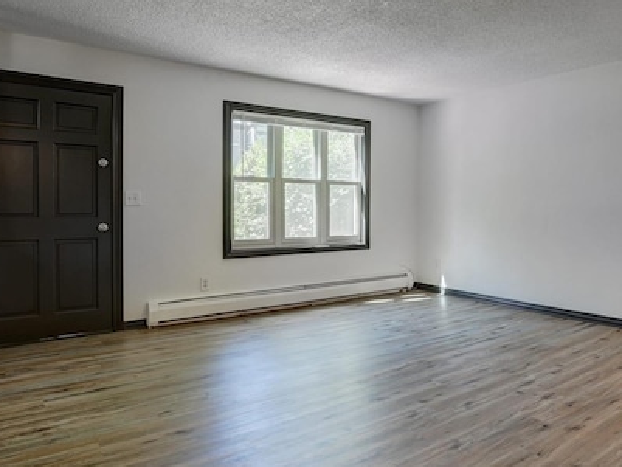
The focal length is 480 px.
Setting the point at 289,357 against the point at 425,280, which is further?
the point at 425,280

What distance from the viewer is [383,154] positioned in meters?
6.09

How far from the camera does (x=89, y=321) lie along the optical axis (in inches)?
176

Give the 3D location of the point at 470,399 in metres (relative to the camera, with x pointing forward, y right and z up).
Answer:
(2.71, 0.92, -0.95)

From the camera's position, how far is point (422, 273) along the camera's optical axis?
21.0 ft

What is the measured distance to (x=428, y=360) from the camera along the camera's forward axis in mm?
3426

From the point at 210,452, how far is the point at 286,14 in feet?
9.07

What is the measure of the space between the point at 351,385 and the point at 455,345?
1.18m

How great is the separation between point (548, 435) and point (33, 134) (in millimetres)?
4288

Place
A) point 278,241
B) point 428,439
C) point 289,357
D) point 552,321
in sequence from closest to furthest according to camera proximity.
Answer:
1. point 428,439
2. point 289,357
3. point 552,321
4. point 278,241

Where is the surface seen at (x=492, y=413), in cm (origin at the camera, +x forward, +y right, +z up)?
(251, 97, -96)

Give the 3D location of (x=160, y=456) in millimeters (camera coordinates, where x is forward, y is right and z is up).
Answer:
(2275, -644, -979)

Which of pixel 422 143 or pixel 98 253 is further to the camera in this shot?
pixel 422 143

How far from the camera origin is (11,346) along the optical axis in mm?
4172

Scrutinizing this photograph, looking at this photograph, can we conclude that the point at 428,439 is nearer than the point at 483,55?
Yes

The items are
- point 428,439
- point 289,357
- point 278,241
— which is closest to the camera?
point 428,439

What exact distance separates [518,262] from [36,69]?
487cm

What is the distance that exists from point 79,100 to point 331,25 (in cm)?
227

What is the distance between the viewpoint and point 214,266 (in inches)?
198

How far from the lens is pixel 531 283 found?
4988 mm

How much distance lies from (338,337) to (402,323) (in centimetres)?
75

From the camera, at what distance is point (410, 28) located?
356 centimetres

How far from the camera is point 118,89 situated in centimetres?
450
